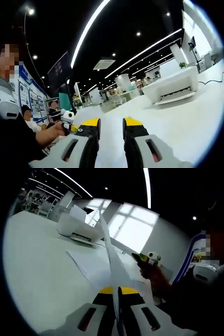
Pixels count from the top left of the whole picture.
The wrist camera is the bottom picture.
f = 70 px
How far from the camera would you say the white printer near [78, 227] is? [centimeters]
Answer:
45.8 centimeters
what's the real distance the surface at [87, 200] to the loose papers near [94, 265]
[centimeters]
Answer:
528.3 centimeters
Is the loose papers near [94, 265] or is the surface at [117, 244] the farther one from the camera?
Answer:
The surface at [117, 244]
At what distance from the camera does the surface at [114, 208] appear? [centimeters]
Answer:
296.4 centimeters
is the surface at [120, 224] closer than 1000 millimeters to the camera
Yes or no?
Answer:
No
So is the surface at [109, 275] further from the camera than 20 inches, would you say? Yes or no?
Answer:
No
